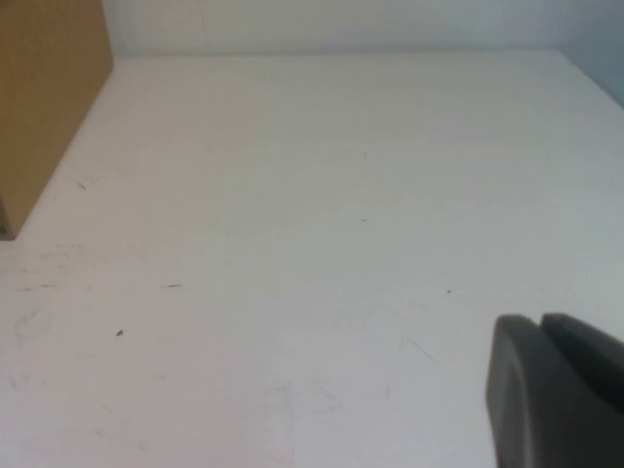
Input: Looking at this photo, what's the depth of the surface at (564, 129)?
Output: 564 mm
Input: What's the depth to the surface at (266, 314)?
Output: 359 mm
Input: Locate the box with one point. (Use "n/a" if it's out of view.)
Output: (41, 94)
